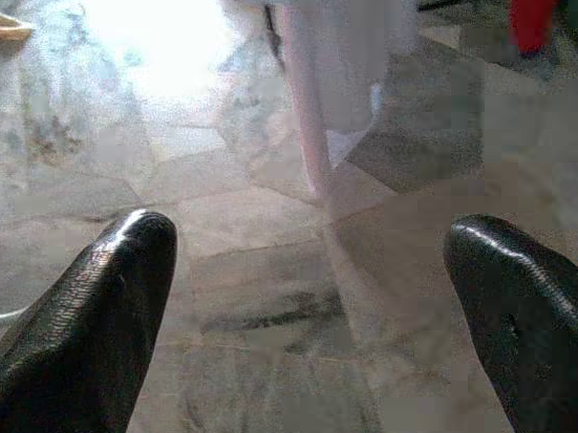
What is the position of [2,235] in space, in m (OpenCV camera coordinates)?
(-0.606, 0.040, 0.882)

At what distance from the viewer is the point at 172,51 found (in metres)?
1.154

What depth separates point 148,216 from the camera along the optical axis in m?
0.090

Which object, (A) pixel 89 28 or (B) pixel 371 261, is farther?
(A) pixel 89 28

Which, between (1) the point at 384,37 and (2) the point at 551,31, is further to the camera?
(2) the point at 551,31

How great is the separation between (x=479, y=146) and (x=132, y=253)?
937 millimetres

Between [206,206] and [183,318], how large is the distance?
237 mm

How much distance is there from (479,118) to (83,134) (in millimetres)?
922

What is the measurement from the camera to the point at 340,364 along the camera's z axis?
698 mm

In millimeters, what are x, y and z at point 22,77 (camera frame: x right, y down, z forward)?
(-742, -388, 1157)

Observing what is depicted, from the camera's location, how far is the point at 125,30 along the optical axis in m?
1.226

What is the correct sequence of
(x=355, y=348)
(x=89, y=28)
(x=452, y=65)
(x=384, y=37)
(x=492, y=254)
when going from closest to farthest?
(x=492, y=254)
(x=355, y=348)
(x=384, y=37)
(x=452, y=65)
(x=89, y=28)

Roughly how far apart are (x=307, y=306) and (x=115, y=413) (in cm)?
69.9

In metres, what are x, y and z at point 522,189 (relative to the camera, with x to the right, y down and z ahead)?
(0.468, -0.054, 0.845)

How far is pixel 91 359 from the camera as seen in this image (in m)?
0.060

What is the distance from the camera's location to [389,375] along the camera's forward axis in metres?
0.683

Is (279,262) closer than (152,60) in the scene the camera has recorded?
Yes

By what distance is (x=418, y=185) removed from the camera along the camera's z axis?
86.3cm

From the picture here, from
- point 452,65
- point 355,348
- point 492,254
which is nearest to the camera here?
point 492,254

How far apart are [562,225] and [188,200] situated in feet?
2.441

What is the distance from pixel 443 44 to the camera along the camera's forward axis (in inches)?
41.54

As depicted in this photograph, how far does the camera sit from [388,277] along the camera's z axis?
77.2 cm

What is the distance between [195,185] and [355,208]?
13.44 inches
